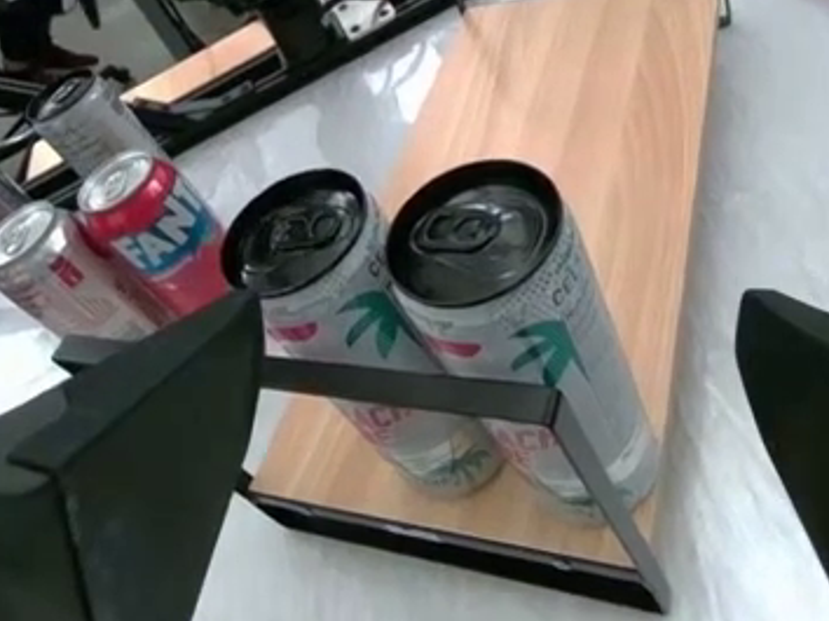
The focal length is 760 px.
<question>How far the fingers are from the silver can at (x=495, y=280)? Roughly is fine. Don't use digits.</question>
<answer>ten centimetres</answer>
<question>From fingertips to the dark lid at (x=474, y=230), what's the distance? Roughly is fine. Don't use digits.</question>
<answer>eleven centimetres</answer>
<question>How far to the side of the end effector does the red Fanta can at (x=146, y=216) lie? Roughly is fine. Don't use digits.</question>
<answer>nineteen centimetres to the left</answer>
